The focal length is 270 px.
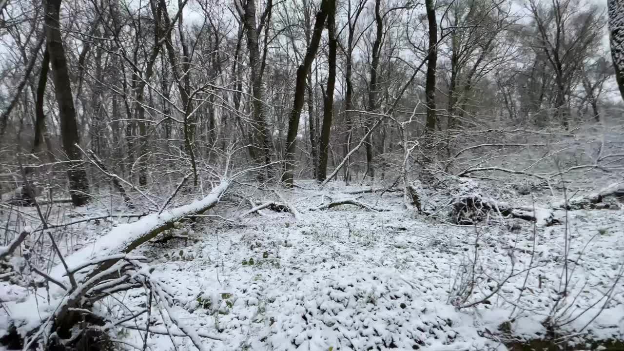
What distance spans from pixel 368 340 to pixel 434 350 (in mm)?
673

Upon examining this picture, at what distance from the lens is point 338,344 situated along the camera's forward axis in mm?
2953

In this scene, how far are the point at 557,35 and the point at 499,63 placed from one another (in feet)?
24.9

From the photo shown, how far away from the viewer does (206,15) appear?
12930 mm

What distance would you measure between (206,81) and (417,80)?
11.4 meters

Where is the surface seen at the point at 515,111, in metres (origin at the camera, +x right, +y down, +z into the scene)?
(6.27, -1.97, 8.38)

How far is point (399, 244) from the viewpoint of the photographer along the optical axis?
4.79 m

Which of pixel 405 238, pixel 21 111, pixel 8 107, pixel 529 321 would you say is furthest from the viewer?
pixel 21 111

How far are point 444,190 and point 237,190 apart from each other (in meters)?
4.95

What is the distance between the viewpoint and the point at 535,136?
6.32 m

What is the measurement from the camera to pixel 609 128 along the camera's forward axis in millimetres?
5469

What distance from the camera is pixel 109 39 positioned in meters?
5.56

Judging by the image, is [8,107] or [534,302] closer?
[534,302]

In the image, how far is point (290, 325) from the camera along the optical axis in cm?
315

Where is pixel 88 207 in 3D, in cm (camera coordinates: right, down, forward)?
(-557, 80, 676)

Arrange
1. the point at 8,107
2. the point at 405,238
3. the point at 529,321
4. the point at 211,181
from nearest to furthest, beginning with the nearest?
the point at 529,321, the point at 405,238, the point at 211,181, the point at 8,107

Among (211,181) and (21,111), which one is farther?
(21,111)

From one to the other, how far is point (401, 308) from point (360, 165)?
15.6m

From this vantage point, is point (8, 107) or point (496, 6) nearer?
point (8, 107)

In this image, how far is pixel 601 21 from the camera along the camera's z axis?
52.1ft

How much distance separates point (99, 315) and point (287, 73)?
46.0ft

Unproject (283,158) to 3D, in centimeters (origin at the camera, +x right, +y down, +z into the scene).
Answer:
(-103, -61, 984)

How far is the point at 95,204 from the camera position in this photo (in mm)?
7047
